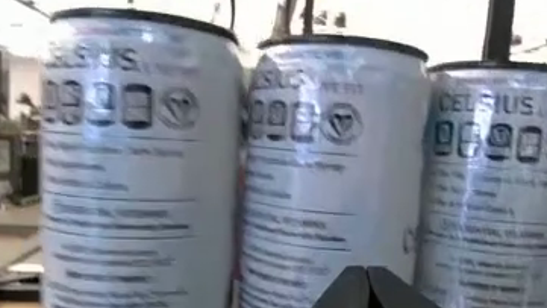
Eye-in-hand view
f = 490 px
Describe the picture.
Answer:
Three white Celsius drink cans with dark rims stand side by side in a row, with a dark gripper tip at the bottom edge and a blurry background.
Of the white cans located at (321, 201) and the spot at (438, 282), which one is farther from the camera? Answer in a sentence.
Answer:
Between the spot at (438, 282) and the white cans located at (321, 201), the greater distance from the camera belongs to the spot at (438, 282).
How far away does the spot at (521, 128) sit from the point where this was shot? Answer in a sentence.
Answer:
The spot at (521, 128) appears at a camera distance of 15 cm.
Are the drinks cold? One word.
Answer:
Unknown
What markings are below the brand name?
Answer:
There is a row of small dark icons, with lines of small print separated by thin lines further down.
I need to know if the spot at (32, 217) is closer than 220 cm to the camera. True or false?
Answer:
False.
